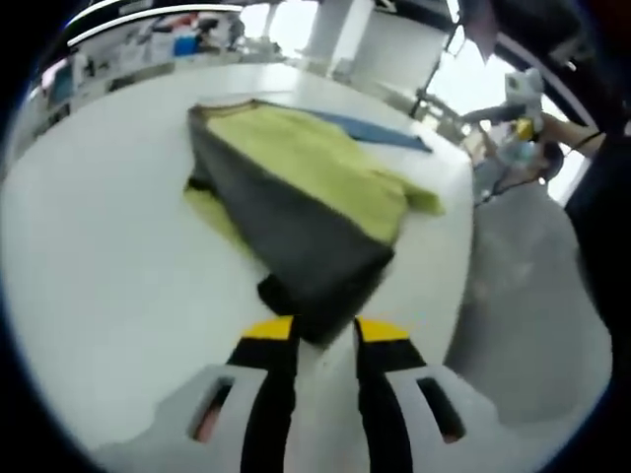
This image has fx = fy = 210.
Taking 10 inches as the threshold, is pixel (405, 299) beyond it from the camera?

no

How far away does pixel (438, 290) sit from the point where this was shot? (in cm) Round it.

19 centimeters or so.

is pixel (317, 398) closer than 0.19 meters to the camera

yes

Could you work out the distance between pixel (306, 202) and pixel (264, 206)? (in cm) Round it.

approx 4 centimeters

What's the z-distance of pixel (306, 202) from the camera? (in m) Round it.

That's 0.19 meters.

